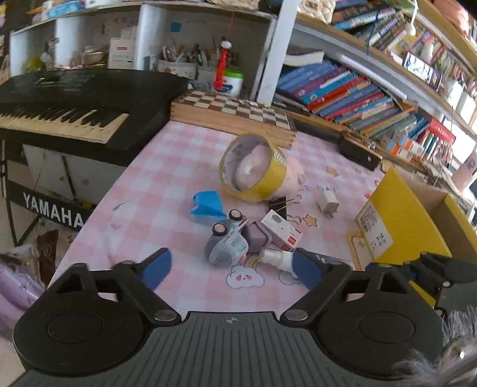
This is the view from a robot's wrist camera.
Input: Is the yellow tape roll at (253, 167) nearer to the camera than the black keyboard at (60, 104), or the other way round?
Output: yellow tape roll
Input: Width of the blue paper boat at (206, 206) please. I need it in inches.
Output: 1.4
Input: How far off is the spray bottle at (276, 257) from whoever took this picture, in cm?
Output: 22.7
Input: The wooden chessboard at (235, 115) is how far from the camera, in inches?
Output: 17.6
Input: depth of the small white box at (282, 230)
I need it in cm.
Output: 26.5
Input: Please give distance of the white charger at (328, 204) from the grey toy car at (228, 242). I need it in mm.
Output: 193
